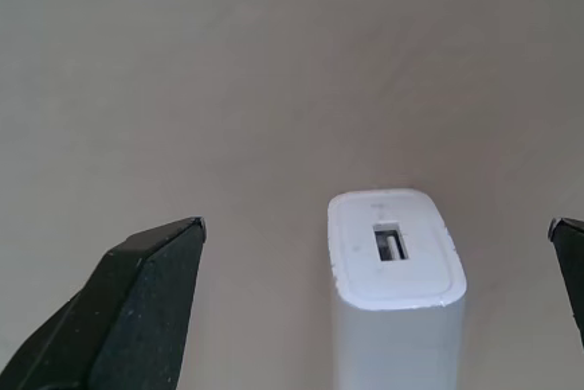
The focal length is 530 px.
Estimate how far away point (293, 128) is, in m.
0.119
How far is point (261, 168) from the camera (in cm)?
12.4
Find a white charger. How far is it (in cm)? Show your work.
Location: (400, 287)
Edges: (335, 334), (461, 330)
Apparent span = √((461 − 335)² + (334 − 330)²) = 126 px
Physical span ≈ 2.4 cm
Depth = focal length × physical span ÷ apparent span = 530 × 2.4 ÷ 126 = 10.1 cm
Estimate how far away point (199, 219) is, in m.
0.105
